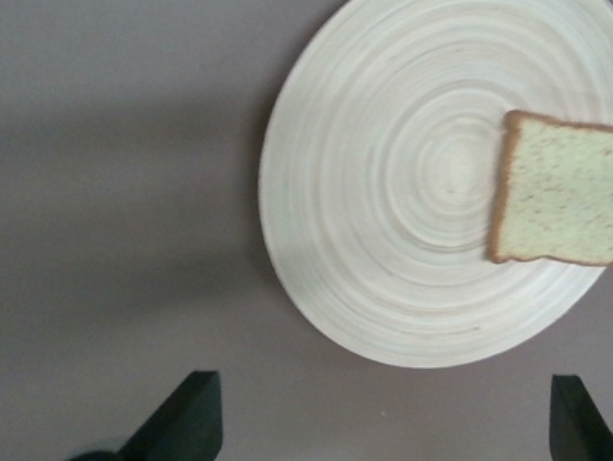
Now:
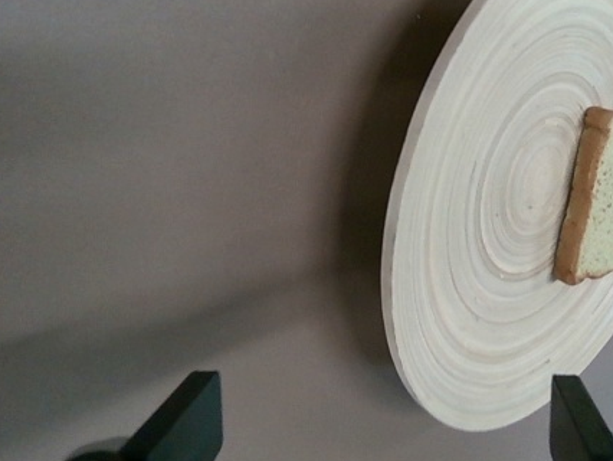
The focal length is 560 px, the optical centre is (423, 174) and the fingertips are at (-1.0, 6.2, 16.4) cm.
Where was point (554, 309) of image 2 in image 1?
[489, 284]
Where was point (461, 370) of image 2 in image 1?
[379, 317]
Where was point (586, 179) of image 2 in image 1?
[503, 171]
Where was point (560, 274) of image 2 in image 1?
[489, 254]
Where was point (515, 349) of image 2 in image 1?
[441, 309]
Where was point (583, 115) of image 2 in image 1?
[505, 117]
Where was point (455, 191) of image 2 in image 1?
[349, 167]
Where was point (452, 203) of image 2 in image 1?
[347, 176]
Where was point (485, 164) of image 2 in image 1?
[385, 150]
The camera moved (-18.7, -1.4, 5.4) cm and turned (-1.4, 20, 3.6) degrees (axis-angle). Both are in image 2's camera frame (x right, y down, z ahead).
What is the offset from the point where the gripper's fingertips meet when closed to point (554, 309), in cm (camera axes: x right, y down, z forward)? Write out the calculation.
In image 1: (489, 284)
Lens distortion: small
Without the rotation = (489, 284) rotated by (1.4, -20, -3.6) degrees = (298, 273)
Shift in x = 298 − 554 = -256 px
Pixels from centre = 298 − 423 = -125 px
Depth = (focal length × move right − pixels from centre × move ahead) ÷ shift = (560 × (-18.7) − (-125) × 5.4) ÷ (-256) = (-10472 − (-675)) ÷ (-256) = -9797 ÷ (-256) = 38.3 cm
Right of the camera = (x − centre x) × depth ÷ focal length = (554 − 423) × 38.3 ÷ 560 = 9.0 cm
Down from the camera = (y − centre y) × depth ÷ focal length = (309 − 174) × 38.3 ÷ 560 = 9.2 cm
From the fingertips = (right, down, depth) − fingertips = (9.0, 9.2, 38.3) − (-1.0, 6.2, 16.4) = (10.0, 3.0, 21.9) cm
Between the fingers? no
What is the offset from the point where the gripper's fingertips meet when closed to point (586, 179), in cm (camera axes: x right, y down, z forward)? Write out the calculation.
In image 1: (503, 171)
Lens distortion: small
Without the rotation = (503, 171) rotated by (1.4, -20, -3.6) degrees = (305, 158)
Shift in x = 305 − 586 = -281 px
Pixels from centre = 305 − 423 = -118 px
Depth = (focal length × move right − pixels from centre × move ahead) ÷ shift = (560 × (-18.7) − (-118) × 5.4) ÷ (-281) = (-10472 − (-637.2)) ÷ (-281) = -9834.8 ÷ (-281) = 35.0 cm
Right of the camera = (x − centre x) × depth ÷ focal length = (586 − 423) × 35.0 ÷ 560 = 10.2 cm
Down from the camera = (y − centre y) × depth ÷ focal length = (179 − 174) × 35.0 ÷ 560 = 0.3 cm
From the fingertips = (right, down, depth) − fingertips = (10.2, 0.3, 35.0) − (-1.0, 6.2, 16.4) = (11.2, -5.9, 18.6) cm
Between the fingers? no
